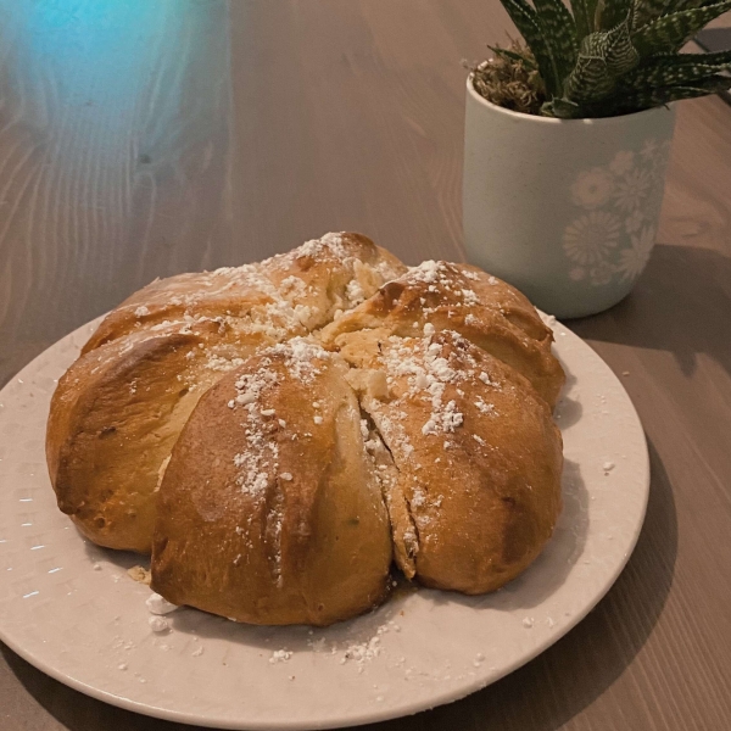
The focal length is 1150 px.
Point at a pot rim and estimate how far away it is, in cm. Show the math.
Pixel: (567, 122)
Edge pixels: (467, 90), (671, 112)
Apparent size = √((671 - 467)² + (112 - 90)²) = 205 px
Real size ≈ 9.0 cm
Depth = focal length × real size / apparent size = 1150 × 9.0 / 205 = 50.5 cm
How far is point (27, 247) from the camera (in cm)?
66.3
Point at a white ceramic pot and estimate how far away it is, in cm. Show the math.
Pixel: (563, 200)
Edge pixels: (466, 154), (653, 244)
Apparent size = √((653 - 466)² + (244 - 154)²) = 208 px
Real size ≈ 9.7 cm
Depth = focal length × real size / apparent size = 1150 × 9.7 / 208 = 53.6 cm
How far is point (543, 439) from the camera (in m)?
0.43
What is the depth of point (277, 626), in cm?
40.3
